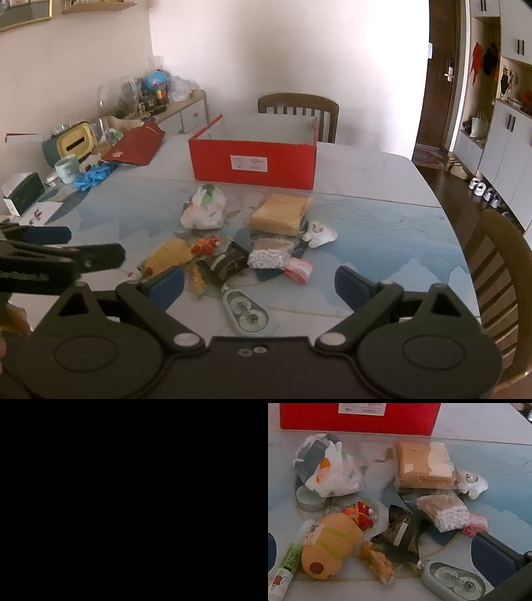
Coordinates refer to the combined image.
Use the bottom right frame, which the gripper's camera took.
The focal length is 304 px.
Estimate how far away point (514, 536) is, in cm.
38.7
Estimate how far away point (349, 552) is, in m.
0.305
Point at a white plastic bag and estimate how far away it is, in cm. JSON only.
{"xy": [329, 470], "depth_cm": 37.1}
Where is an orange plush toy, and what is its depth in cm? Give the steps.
Pixel: (329, 547)
Endpoints: (312, 533), (345, 559)
Span in the image = √((345 − 312)² + (559 − 533)²) = 42 px
Real span ≈ 4.3 cm
Depth = focal length × real span ÷ span in the image = 304 × 4.3 ÷ 42 = 31.1 cm
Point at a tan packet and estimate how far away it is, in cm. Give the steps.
Pixel: (424, 464)
Endpoints: (396, 464), (453, 467)
Span in the image = √((453 − 396)² + (467 − 464)²) = 57 px
Real span ≈ 8.8 cm
Depth = focal length × real span ÷ span in the image = 304 × 8.8 ÷ 57 = 46.9 cm
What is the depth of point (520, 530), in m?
0.398
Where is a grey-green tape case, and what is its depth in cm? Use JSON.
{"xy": [455, 582], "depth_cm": 30.3}
